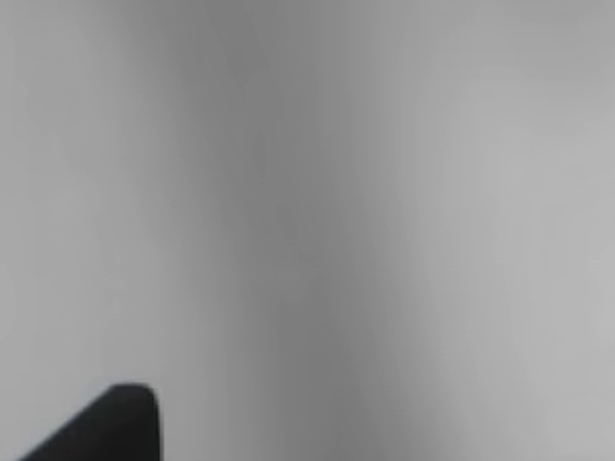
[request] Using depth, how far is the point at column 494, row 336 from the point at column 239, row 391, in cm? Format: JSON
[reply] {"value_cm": 7.5}
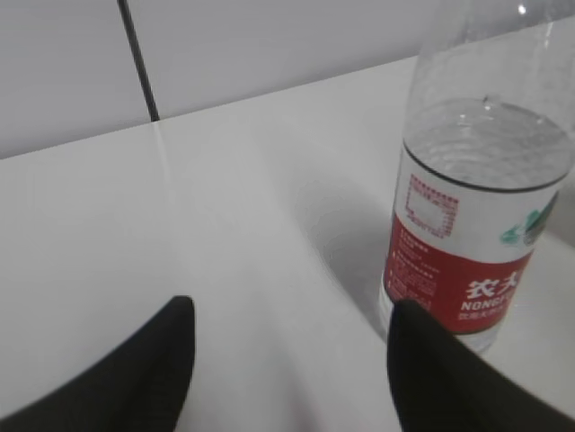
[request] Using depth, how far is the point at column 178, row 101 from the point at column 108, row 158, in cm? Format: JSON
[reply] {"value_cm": 10.2}
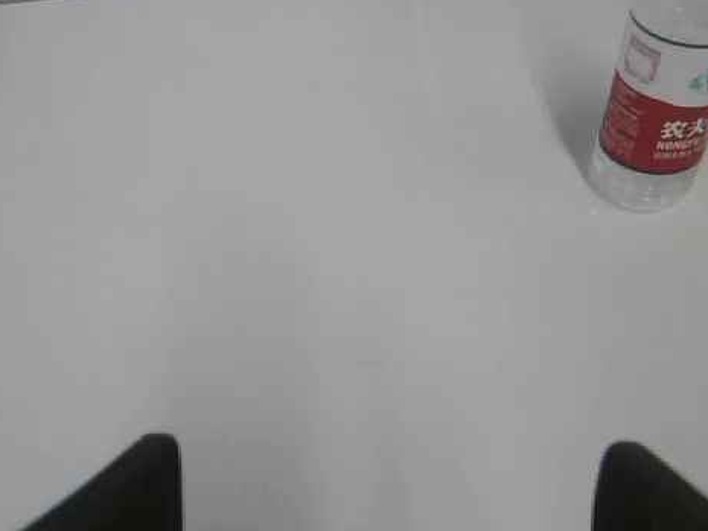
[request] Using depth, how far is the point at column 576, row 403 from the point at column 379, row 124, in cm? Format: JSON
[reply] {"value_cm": 24.8}
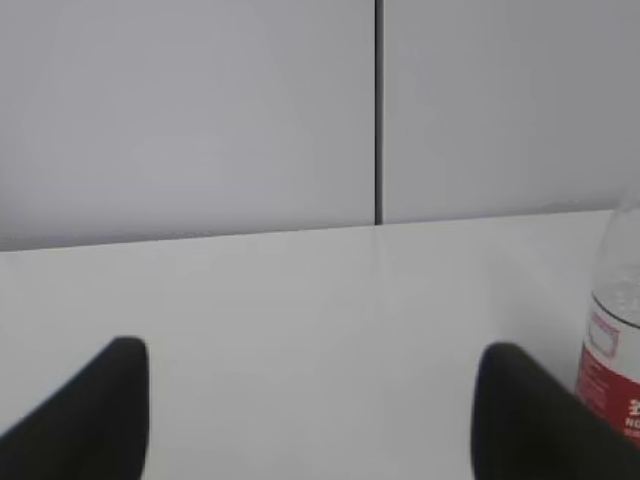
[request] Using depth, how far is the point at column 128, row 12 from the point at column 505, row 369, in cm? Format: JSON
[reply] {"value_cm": 59.3}
